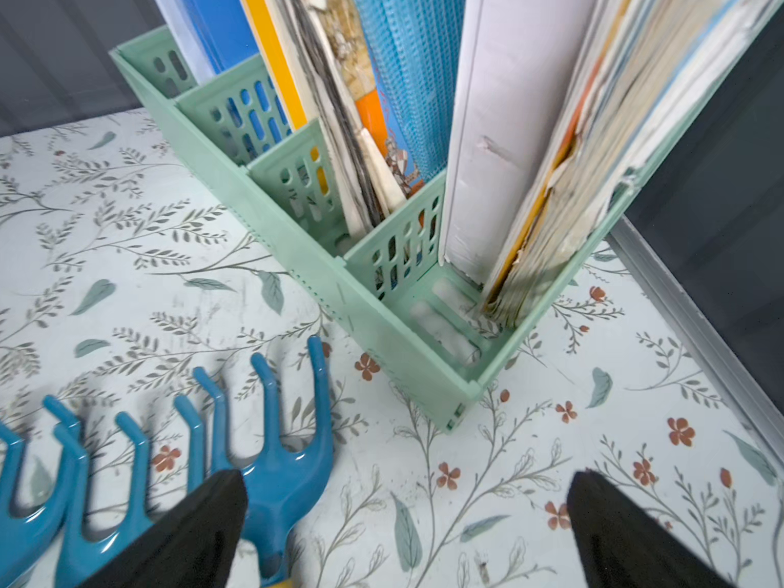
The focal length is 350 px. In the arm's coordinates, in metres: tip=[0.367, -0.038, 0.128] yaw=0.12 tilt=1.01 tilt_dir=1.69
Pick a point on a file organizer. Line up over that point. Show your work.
File organizer: at (273, 179)
Where the gripper would land: (413, 506)
Offset right in the picture ≈ -0.087 m
Offset up in the picture ≈ 0.158 m
Picture right, in the arm's axes = (cos(yaw), sin(yaw)) = (cos(0.12), sin(0.12)) = (0.993, 0.120)
Picture up, in the arm's axes = (-sin(yaw), cos(yaw)) = (-0.120, 0.993)
Move = offset right × picture right + offset up × picture up = -0.087 × (0.993, 0.120) + 0.158 × (-0.120, 0.993) = (-0.105, 0.146) m
Target = tip + move = (0.367, -0.038) + (-0.105, 0.146) = (0.262, 0.108) m
Distance to move = √((-0.105)² + 0.146²) = 0.180 m
Already lined up (within 0.02 m)? 0.180 ≥ 0.02, so no
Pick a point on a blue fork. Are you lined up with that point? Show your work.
Blue fork: at (287, 479)
Where the gripper would land: (413, 506)
Offset right in the picture ≈ -0.072 m
Offset up in the picture ≈ 0.012 m
Picture right, in the arm's axes = (cos(yaw), sin(yaw)) = (cos(0.12), sin(0.12)) = (0.993, 0.120)
Picture up, in the arm's axes = (-sin(yaw), cos(yaw)) = (-0.120, 0.993)
Move = offset right × picture right + offset up × picture up = -0.072 × (0.993, 0.120) + 0.012 × (-0.120, 0.993) = (-0.073, 0.003) m
Target = tip + move = (0.367, -0.038) + (-0.073, 0.003) = (0.294, -0.035) m
Distance to move = √((-0.073)² + 0.003²) = 0.073 m
Lined up (within 0.02 m)? 0.073 ≥ 0.02, so no
